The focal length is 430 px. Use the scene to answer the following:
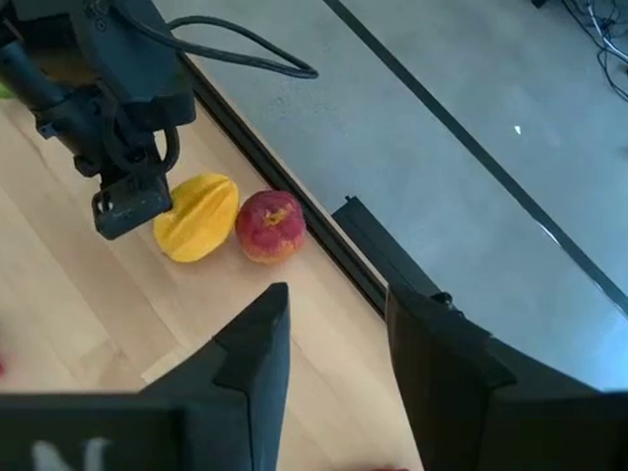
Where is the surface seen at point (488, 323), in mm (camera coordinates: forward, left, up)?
(1543, -624, -318)

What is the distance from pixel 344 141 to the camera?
1622mm

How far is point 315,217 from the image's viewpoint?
0.506m

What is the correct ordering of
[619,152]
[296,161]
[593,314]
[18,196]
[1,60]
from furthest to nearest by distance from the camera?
[619,152] → [593,314] → [296,161] → [18,196] → [1,60]

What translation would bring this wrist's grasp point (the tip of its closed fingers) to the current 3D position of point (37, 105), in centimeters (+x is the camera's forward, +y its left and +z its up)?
(17.6, 20.2, 11.2)

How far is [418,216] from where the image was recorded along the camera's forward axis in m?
1.610

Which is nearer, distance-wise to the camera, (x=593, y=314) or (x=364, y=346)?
(x=364, y=346)

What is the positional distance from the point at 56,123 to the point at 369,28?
1.854 meters

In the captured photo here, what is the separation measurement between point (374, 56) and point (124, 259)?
168.0cm

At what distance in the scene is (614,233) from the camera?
75.07 inches

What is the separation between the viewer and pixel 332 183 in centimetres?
153.7

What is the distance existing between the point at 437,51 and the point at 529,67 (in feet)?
1.709

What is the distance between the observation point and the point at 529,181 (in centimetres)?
186.0

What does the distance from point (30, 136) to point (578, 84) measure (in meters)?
2.519

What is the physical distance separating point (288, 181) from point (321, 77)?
4.334 ft

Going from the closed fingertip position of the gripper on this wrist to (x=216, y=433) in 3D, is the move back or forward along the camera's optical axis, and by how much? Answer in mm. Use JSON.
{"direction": "back", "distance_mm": 62}

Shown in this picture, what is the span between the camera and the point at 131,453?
3.3 cm

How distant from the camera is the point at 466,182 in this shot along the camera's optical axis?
174.7cm

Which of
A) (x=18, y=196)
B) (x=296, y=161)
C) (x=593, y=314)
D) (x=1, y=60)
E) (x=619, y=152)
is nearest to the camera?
(x=1, y=60)

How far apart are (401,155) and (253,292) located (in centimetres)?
134.3

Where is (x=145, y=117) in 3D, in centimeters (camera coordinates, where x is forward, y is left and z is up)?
(29.5, 12.2, 8.6)

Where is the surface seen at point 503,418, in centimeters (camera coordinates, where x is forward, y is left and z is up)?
(5.9, -2.6, -2.5)

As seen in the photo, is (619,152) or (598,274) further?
(619,152)

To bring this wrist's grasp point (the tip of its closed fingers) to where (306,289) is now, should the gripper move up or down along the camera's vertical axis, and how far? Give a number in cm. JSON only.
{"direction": "down", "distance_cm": 4.5}

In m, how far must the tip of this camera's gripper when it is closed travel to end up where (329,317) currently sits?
0.383

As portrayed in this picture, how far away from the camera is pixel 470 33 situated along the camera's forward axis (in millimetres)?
2086

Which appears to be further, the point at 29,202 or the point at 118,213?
the point at 29,202
